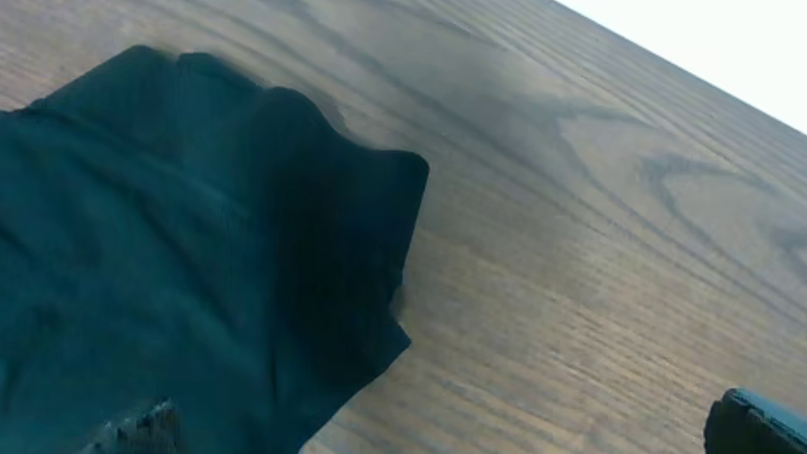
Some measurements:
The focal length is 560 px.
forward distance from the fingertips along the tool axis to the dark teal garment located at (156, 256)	5.4 in
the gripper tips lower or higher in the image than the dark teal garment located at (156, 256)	lower
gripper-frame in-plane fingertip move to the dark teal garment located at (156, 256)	4.9 in left; 1.8 in down
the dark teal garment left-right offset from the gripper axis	4.9 in left
